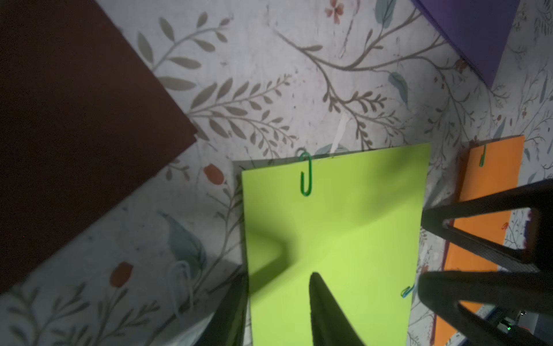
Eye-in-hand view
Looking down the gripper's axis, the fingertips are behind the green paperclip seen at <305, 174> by 1.1 in.
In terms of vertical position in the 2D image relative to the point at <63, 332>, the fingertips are further up.
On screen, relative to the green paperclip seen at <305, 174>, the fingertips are lower.
